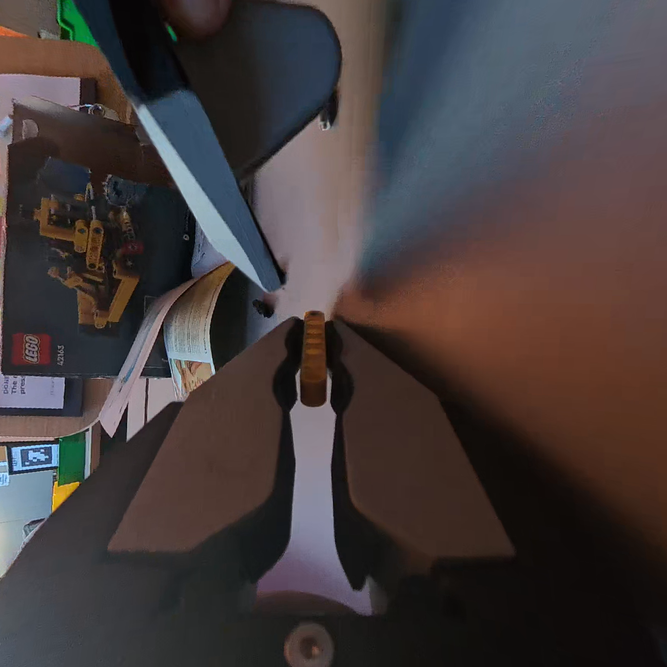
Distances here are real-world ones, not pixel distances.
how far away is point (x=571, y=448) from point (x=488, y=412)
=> 20 mm
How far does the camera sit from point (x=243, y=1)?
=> 114 mm
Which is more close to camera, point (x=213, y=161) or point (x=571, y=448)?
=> Point (x=571, y=448)
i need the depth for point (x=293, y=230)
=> 192 mm
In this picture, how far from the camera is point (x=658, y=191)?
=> 77 mm
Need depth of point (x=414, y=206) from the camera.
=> 127 mm
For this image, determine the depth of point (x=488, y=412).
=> 100 mm
